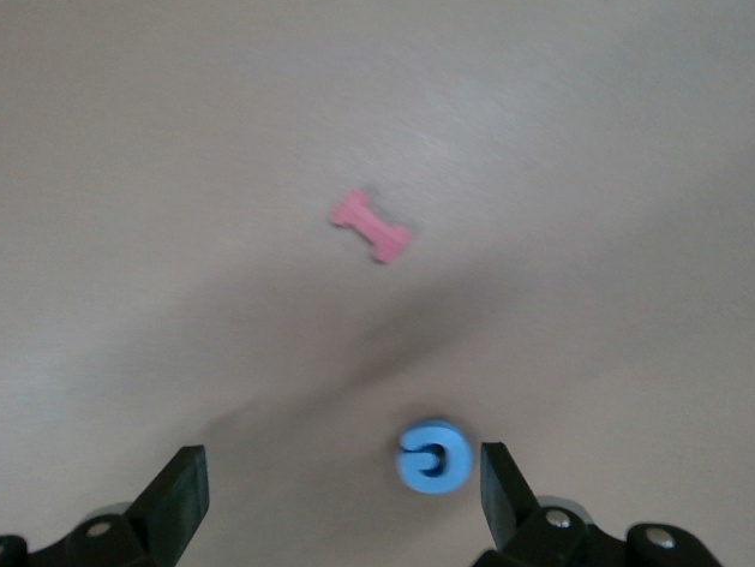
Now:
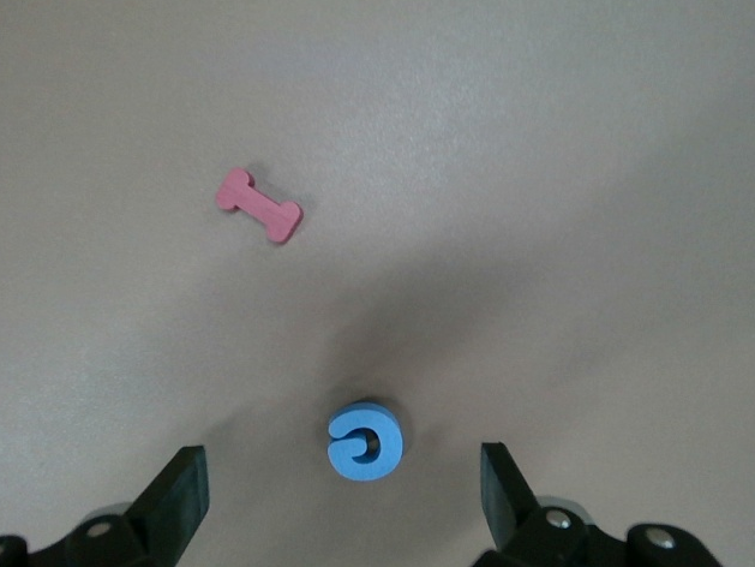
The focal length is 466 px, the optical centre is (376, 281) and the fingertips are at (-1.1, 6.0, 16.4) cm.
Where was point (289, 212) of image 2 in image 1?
[397, 234]
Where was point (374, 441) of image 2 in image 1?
[443, 457]
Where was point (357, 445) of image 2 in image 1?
[426, 459]
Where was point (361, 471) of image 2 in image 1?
[429, 484]
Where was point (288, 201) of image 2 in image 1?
[398, 224]
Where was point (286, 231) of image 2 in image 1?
[392, 252]
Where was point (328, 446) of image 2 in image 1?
[397, 457]
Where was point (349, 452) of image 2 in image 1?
[418, 465]
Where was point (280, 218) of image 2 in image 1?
[387, 239]
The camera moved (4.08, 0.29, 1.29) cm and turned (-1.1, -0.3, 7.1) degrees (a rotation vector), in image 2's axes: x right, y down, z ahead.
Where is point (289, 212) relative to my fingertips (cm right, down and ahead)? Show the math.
In image 1: (397, 234)
Lens distortion: small
With the camera's turn undone = (397, 234) rotated by (1.1, 0.3, -7.1) degrees = (393, 223)
Disparity in x = 393 - 289 = 104 px
Pixels from centre = 393 - 376 = 17 px
Depth = (focal length * move right - pixels from centre * move ahead) / disparity = (466 * 4.08 - 17 * 1.29) / 104 = (1901.28 - 21.93) / 104 = 1879.35 / 104 = 18.1 cm
Right of the camera = (x - centre x) * depth / focal length = (289 - 376) * 18.1 / 466 = -3.4 cm
Down from the camera = (y - centre y) * depth / focal length = (212 - 281) * 18.1 / 466 = -2.7 cm
Offset = (right, down, depth) - fingertips = (-3.4, -2.7, 18.1) - (-1.1, 6.0, 16.4) = (-2.3, -8.7, 1.7) cm
Between the fingers? no
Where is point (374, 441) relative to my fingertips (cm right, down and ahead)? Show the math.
In image 1: (443, 457)
Lens distortion: small
With the camera's turn undone = (443, 457) rotated by (1.1, 0.3, -7.1) degrees = (466, 437)
Disparity in x = 466 - 374 = 92 px
Pixels from centre = 466 - 376 = 90 px
Depth = (focal length * move right - pixels from centre * move ahead) / disparity = (466 * 4.08 - 90 * 1.29) / 92 = (1901.28 - 116.1) / 92 = 1785.18 / 92 = 19.4 cm
Right of the camera = (x - centre x) * depth / focal length = (374 - 376) * 19.4 / 466 = -0.1 cm
Down from the camera = (y - centre y) * depth / focal length = (441 - 281) * 19.4 / 466 = 6.7 cm
Offset = (right, down, depth) - fingertips = (-0.1, 6.7, 19.4) - (-1.1, 6.0, 16.4) = (1.0, 0.7, 3.0) cm
Between the fingers? no
